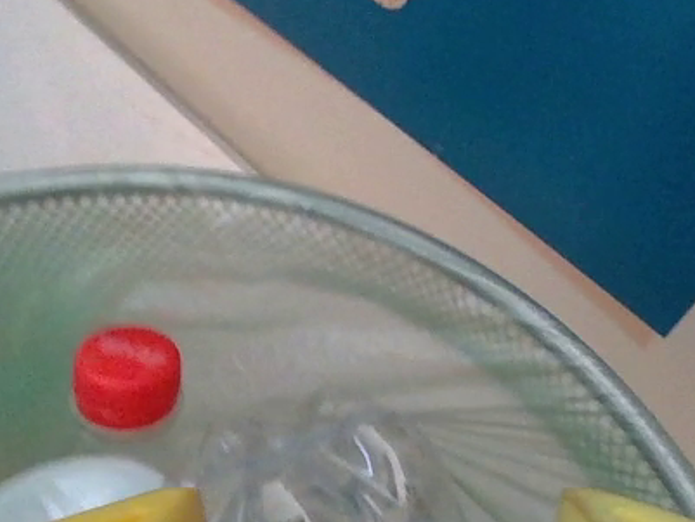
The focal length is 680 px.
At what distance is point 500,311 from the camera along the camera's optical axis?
16.4 cm

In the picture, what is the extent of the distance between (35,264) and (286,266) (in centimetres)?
7.1

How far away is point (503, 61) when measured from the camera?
336 mm

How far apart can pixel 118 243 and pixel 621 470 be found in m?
0.14

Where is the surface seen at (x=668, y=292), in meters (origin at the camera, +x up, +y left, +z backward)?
(-0.015, -0.158, -0.330)

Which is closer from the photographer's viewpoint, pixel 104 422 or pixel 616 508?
pixel 616 508

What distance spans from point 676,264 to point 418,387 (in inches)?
7.57

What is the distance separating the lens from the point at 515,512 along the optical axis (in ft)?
0.56

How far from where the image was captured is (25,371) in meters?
0.21

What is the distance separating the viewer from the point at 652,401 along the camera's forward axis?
0.38 meters

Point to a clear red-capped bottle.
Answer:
(127, 377)

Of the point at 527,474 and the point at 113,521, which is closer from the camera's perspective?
the point at 113,521

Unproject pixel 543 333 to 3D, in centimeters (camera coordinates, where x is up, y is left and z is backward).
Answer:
(-1.7, -4.6, -15.8)

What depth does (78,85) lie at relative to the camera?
0.62 meters

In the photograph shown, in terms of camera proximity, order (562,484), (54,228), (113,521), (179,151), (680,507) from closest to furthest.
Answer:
1. (113,521)
2. (680,507)
3. (562,484)
4. (54,228)
5. (179,151)

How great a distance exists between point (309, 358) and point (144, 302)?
0.05 m

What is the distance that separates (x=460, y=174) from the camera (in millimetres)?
403

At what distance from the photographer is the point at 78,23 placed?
2.214 ft
